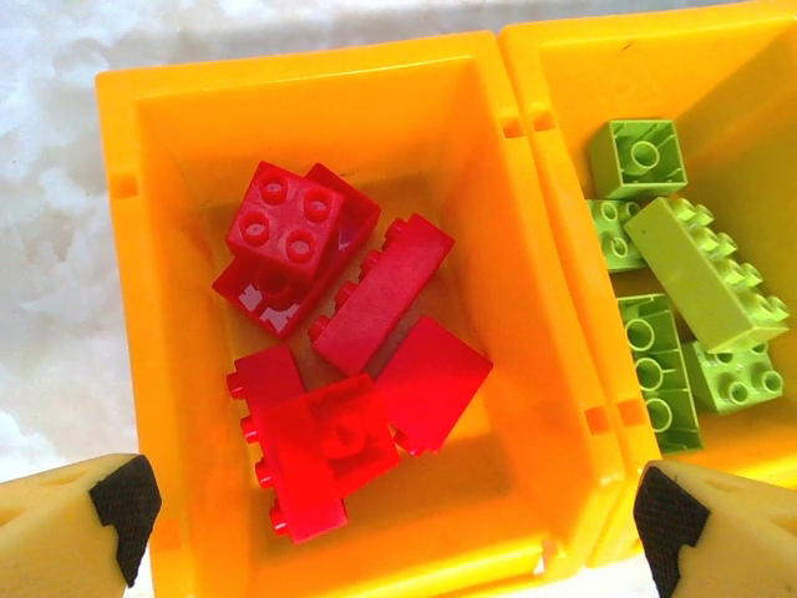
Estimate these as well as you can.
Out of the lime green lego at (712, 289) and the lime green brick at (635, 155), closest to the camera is the lime green lego.
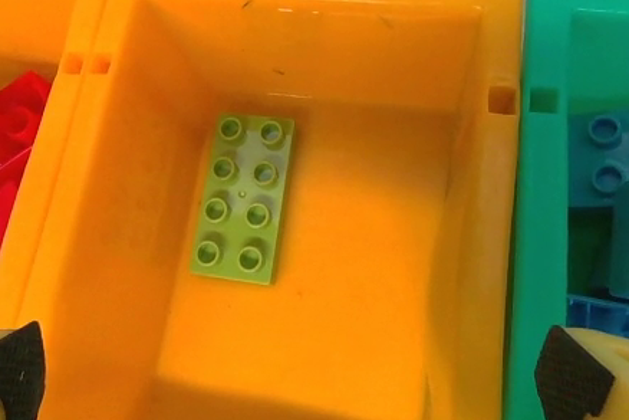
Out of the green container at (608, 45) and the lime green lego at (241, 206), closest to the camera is the green container.
